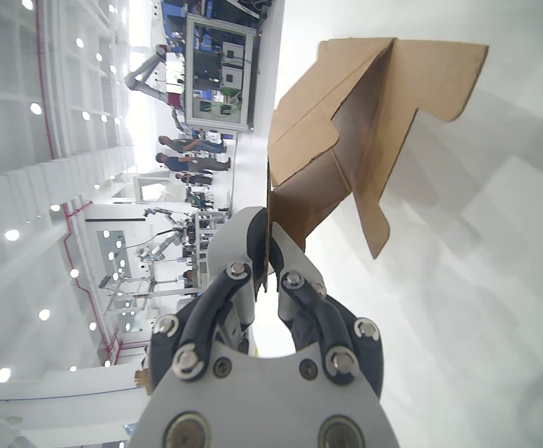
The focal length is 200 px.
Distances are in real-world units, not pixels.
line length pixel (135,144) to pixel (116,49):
241 centimeters
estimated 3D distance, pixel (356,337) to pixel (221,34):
351 centimeters
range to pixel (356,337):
7 centimeters
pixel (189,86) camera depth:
245 centimeters
